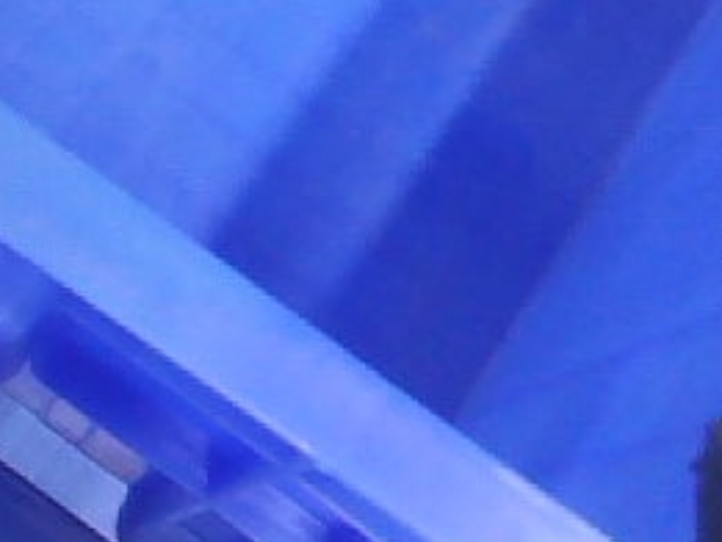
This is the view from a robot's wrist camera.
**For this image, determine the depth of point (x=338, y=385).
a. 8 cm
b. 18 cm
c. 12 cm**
b

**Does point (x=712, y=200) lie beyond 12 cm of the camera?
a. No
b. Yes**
b

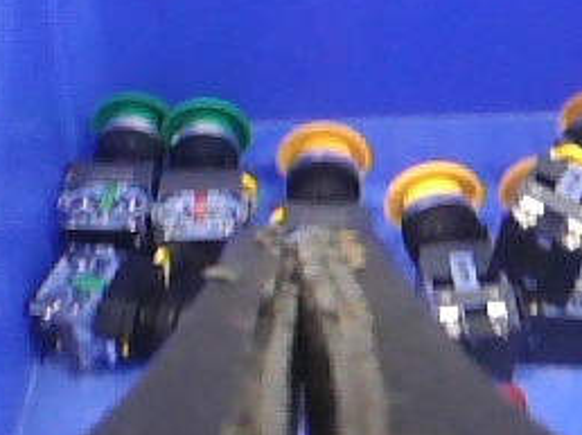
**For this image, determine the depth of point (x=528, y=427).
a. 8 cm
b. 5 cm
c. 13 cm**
a

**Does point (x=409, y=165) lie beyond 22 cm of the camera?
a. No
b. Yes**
b

